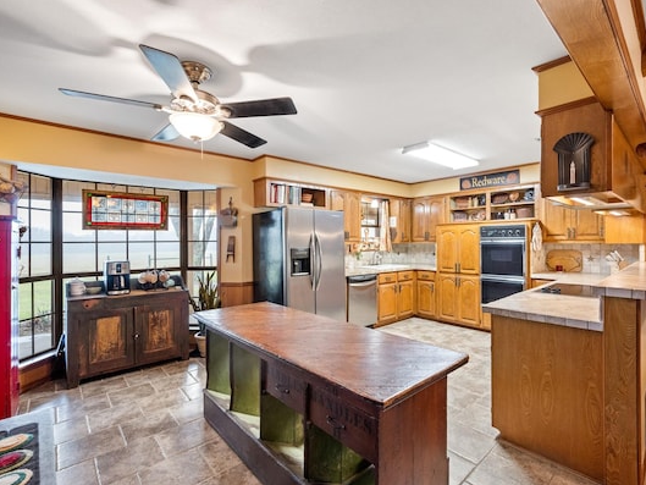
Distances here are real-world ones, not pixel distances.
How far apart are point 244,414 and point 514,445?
6.10ft

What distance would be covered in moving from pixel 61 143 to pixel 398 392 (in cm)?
377

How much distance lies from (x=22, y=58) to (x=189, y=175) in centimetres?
199

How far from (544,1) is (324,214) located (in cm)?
351

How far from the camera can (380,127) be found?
327cm

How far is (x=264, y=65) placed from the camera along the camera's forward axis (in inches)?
83.7

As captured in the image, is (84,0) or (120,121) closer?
(84,0)

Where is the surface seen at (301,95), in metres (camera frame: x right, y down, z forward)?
(-0.16, -1.15, 2.58)

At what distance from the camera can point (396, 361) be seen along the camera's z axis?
4.98ft

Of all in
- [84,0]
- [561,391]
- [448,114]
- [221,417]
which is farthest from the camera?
[448,114]

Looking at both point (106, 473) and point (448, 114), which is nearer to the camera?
point (106, 473)

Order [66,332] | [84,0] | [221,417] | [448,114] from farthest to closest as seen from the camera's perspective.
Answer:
[66,332]
[448,114]
[221,417]
[84,0]

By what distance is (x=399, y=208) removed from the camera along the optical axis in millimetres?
6177

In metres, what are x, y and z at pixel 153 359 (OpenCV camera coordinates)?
(-1.85, 1.29, 3.77)

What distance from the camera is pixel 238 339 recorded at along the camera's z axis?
197 centimetres

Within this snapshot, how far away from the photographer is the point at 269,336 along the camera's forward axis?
6.39ft

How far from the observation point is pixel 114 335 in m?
3.56

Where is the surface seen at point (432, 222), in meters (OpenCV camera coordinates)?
(2.07, -0.37, 5.97)

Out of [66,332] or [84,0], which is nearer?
[84,0]

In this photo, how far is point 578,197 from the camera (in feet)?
6.83

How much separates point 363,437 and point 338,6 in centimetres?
194

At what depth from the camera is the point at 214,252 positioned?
184 inches

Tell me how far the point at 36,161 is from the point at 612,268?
6612 millimetres
